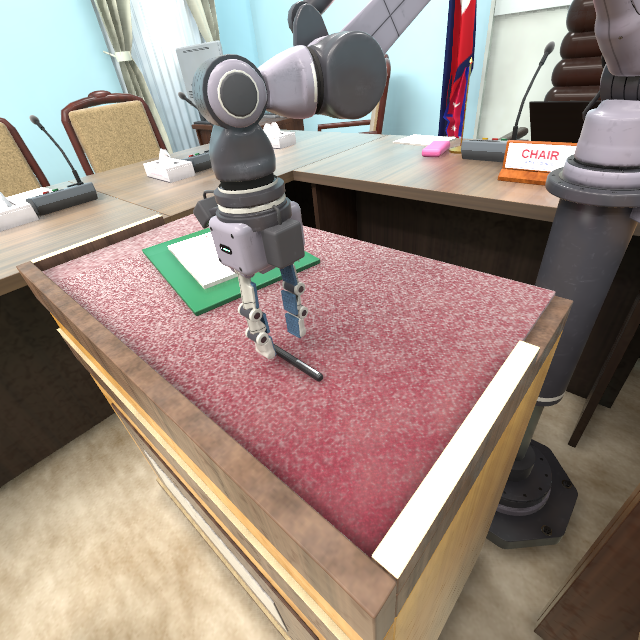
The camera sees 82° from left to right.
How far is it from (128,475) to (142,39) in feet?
9.444

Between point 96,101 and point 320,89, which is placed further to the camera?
point 96,101

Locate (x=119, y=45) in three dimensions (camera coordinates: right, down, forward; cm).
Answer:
(-131.0, -179.3, 239.0)

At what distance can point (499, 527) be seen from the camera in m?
0.970

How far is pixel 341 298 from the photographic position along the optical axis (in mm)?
544

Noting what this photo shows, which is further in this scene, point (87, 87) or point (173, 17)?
point (173, 17)

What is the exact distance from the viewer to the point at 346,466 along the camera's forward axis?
0.324m

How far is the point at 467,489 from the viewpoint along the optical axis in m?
0.336

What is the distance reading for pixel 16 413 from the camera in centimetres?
119.8

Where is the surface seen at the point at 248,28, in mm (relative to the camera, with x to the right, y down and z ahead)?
(-614, -2502, 3140)

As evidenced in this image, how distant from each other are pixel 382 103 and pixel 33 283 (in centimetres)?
217.7

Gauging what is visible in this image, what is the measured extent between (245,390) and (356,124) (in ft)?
9.054

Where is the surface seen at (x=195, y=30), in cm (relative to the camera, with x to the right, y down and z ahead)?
(-94.8, -220.4, 278.6)

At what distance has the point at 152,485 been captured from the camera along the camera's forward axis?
1.219 m

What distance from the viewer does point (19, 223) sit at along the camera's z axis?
3.760ft

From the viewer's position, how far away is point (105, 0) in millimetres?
2254

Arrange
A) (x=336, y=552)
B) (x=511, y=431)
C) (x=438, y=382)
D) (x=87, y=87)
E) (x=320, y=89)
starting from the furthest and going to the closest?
(x=87, y=87), (x=511, y=431), (x=438, y=382), (x=320, y=89), (x=336, y=552)

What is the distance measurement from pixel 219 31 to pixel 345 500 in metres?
3.750

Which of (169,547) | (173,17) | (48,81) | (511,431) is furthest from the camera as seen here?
(173,17)

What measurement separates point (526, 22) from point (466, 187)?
169.7cm

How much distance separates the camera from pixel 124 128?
2.022m

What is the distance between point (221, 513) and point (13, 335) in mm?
1061

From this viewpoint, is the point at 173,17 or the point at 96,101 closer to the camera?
the point at 96,101
